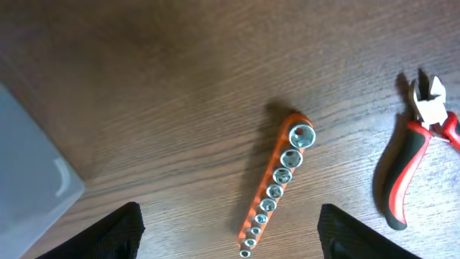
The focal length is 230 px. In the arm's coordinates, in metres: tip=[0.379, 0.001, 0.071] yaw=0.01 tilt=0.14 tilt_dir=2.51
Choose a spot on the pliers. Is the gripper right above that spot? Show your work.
Pliers: at (435, 122)
Going straight down, the gripper lands at: (241, 139)
Gap right in the picture ≈ 0.119 m
Gap up in the picture ≈ 0.021 m
Picture right, in the arm's axes = (cos(yaw), sin(yaw)) = (cos(0.01), sin(0.01)) = (1.000, 0.010)
Picture up, in the arm's axes = (-sin(yaw), cos(yaw)) = (-0.010, 1.000)
Move = gap right · picture right + gap up · picture up = 0.119 · (1.000, 0.010) + 0.021 · (-0.010, 1.000) = (0.119, 0.022) m
Goal = tip + move = (0.379, 0.001) + (0.119, 0.022) = (0.498, 0.023) m
Distance to move = √(0.119² + 0.022²) = 0.121 m
Lined up (within 0.02 m)? 0.121 ≥ 0.02, so no
